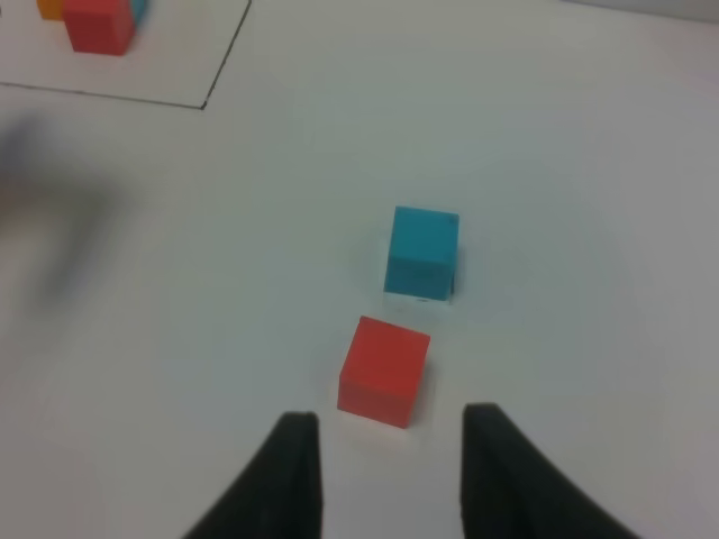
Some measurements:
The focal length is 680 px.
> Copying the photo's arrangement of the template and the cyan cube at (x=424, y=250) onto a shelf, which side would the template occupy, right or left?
left
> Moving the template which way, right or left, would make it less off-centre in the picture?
right
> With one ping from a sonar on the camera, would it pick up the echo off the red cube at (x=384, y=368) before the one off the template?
yes
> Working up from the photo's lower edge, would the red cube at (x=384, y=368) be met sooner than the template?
yes
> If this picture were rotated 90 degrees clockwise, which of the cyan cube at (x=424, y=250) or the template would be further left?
the cyan cube
